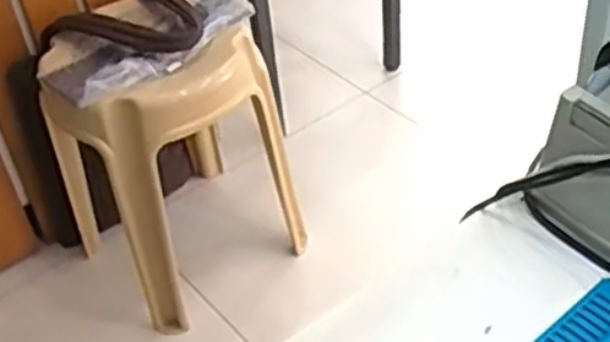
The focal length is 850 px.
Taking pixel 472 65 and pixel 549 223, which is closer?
pixel 549 223

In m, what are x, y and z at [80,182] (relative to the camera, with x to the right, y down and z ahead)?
(-0.388, 0.019, 1.487)

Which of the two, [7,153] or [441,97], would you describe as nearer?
[7,153]

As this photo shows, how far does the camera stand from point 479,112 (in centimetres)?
199.7

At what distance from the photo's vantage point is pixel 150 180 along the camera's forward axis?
1267mm

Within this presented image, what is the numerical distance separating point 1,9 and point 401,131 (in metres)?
0.831

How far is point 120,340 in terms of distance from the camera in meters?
1.472

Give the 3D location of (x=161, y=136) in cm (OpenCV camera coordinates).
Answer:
(-20.7, -5.0, 123.3)

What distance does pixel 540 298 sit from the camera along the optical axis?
486mm

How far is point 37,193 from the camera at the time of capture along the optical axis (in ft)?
5.195

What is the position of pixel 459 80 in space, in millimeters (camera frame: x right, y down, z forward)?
(362, -212, 1970)

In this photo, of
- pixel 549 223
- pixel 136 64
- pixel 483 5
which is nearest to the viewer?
pixel 549 223

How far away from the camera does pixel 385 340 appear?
0.476 meters

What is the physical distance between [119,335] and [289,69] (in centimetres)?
68.9

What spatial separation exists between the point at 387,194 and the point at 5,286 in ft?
2.460

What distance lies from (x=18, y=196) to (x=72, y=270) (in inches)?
6.56

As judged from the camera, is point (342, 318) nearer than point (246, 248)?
Yes

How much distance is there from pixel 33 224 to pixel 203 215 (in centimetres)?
31.8

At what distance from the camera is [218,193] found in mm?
1680

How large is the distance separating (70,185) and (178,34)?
0.388 metres

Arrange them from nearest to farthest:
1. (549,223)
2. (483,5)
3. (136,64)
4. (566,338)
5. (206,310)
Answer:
1. (566,338)
2. (549,223)
3. (136,64)
4. (206,310)
5. (483,5)

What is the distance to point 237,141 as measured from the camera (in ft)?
5.790

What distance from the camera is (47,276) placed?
5.242ft
